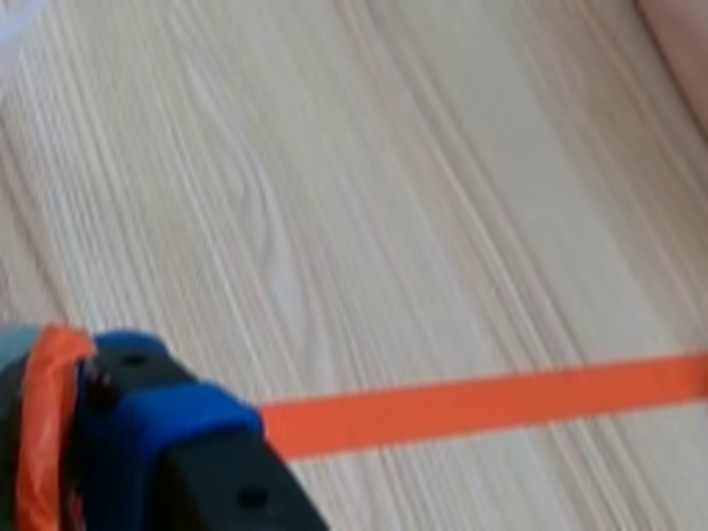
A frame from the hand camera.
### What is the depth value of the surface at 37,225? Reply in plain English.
Close to 0.344m.

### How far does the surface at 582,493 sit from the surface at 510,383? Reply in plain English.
Somewhere around 0.045m.

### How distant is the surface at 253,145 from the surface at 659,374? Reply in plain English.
Roughly 0.178m.

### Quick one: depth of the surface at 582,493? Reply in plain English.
It's roughly 0.383m from the lens.

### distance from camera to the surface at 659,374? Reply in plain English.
About 0.436m.

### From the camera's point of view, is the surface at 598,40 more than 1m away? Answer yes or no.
no

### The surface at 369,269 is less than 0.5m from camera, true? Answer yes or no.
yes

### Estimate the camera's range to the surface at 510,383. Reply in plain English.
The depth is 0.399m.

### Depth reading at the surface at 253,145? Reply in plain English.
Depth: 0.410m.

